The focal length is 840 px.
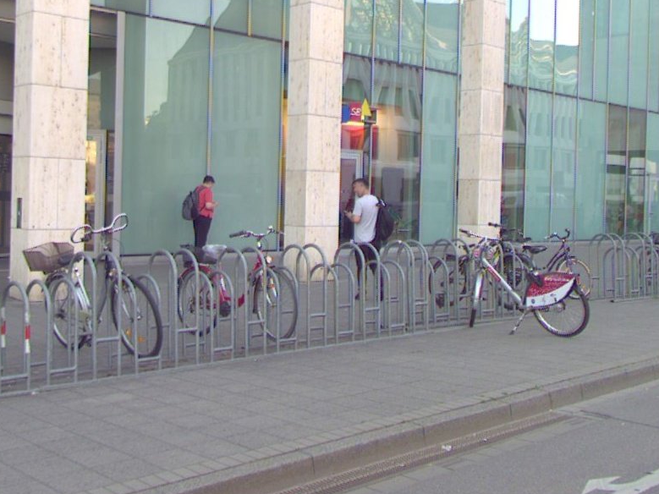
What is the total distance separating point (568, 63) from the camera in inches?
1056

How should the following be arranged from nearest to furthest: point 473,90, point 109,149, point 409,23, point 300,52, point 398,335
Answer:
1. point 398,335
2. point 300,52
3. point 109,149
4. point 473,90
5. point 409,23

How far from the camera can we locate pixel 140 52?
15.3m

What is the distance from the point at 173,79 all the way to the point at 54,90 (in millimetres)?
5501

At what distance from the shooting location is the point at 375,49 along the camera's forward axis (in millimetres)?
20110

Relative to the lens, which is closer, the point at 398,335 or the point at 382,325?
the point at 398,335

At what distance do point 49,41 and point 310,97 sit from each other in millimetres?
4875

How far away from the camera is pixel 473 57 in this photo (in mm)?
17854

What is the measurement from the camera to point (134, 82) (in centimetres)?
1530

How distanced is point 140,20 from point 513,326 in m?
9.17

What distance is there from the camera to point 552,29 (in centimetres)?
2604

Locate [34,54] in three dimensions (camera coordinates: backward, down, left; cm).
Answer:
(-1032, -238, 380)

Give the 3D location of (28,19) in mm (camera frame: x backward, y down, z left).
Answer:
(-10400, -2846, 3918)

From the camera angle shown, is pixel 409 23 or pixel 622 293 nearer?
pixel 622 293

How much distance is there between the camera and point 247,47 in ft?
56.7

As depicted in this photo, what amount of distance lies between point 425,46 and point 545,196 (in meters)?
6.99

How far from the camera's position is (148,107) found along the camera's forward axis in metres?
15.6

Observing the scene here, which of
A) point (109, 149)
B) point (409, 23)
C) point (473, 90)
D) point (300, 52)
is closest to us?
point (300, 52)

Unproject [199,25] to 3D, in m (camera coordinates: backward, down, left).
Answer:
(-16.26, -4.23, 2.60)

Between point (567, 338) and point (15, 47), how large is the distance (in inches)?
293

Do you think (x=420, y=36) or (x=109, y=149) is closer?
(x=109, y=149)

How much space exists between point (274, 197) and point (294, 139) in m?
3.88

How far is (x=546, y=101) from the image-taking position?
25914 mm
